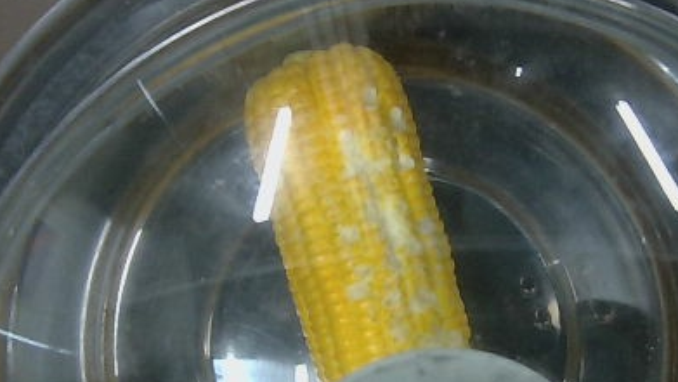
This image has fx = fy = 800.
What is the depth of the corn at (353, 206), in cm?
22.5
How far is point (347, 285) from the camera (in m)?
0.226
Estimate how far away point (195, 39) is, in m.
0.196
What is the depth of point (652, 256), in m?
0.230
